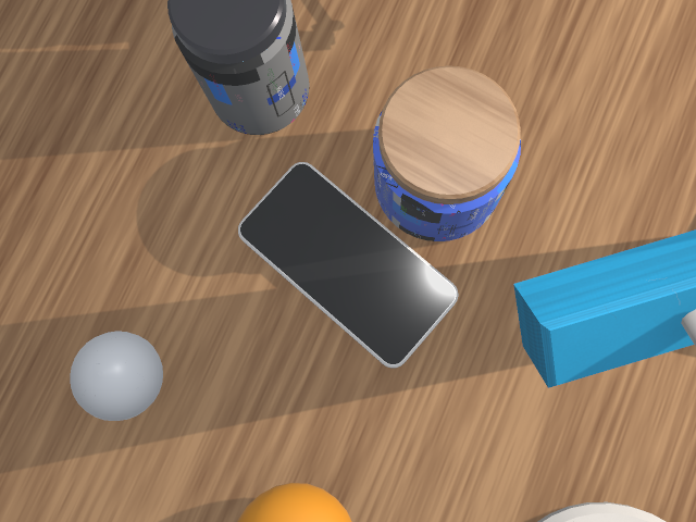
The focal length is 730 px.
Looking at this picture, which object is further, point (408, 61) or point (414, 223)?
point (408, 61)

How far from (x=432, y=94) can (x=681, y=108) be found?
0.685 ft

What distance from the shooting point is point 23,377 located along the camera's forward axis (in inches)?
19.56

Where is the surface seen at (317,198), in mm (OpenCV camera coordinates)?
(-21, -43, 504)

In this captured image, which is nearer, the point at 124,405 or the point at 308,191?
the point at 124,405

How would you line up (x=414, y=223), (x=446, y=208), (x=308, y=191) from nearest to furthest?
(x=446, y=208) < (x=414, y=223) < (x=308, y=191)

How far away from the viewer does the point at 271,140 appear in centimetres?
52.3

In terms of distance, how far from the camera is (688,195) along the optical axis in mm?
500

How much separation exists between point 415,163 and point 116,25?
0.280 meters

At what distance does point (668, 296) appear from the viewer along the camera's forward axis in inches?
8.01

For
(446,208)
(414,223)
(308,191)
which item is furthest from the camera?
(308,191)

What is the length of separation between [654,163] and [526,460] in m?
0.222

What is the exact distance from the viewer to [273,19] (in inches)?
16.04

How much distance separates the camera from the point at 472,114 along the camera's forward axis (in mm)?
416

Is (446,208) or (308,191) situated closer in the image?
(446,208)

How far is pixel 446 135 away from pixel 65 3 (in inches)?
12.95

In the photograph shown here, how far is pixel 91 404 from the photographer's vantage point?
441 mm

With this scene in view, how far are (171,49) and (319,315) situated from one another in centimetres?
22.9

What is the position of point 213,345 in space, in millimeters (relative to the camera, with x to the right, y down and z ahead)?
(-91, 57, 495)

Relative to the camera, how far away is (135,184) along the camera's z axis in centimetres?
52.1

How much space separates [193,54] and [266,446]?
25.2cm

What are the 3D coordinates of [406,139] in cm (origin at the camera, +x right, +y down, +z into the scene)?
(3.3, -6.9, 41.5)

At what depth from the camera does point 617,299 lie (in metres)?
0.204
